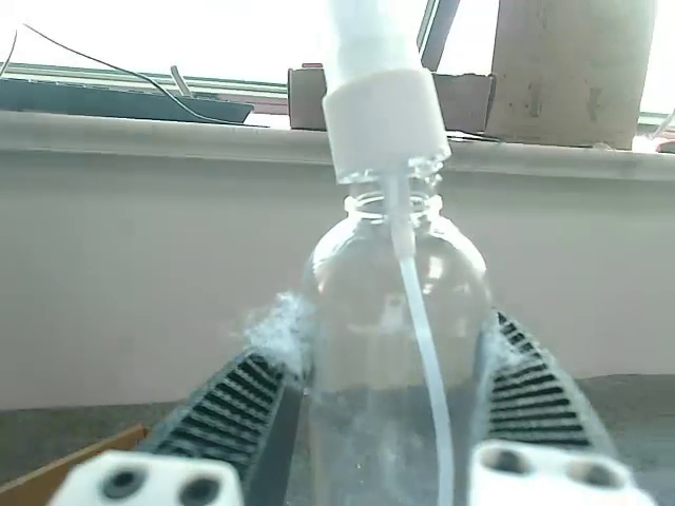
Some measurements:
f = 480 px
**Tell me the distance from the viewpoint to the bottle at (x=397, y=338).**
Approximately 10.5 cm.

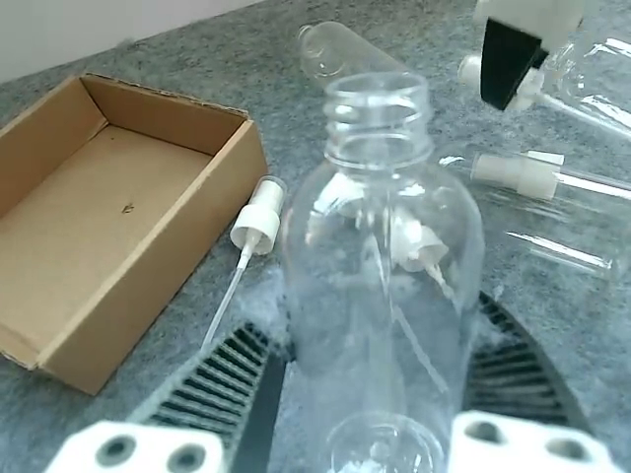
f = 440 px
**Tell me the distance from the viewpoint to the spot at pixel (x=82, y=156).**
Approximately 30.3 cm.

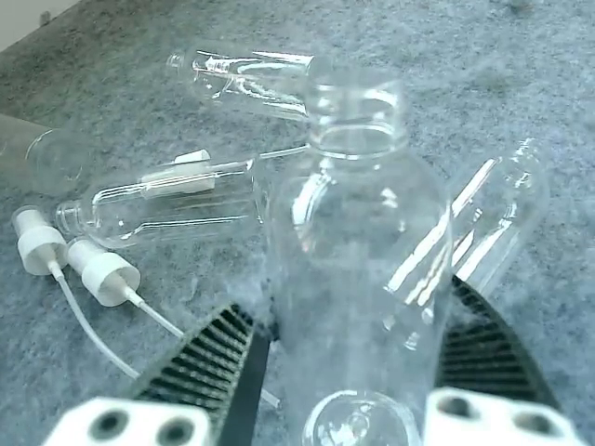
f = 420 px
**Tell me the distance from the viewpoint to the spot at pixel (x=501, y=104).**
Approximately 24.5 cm.

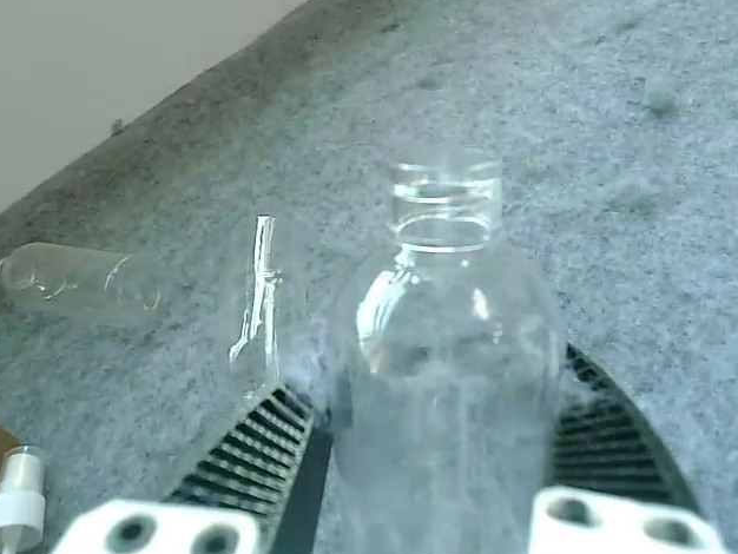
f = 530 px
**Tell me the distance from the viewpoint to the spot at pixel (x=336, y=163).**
Approximately 35.7 cm.

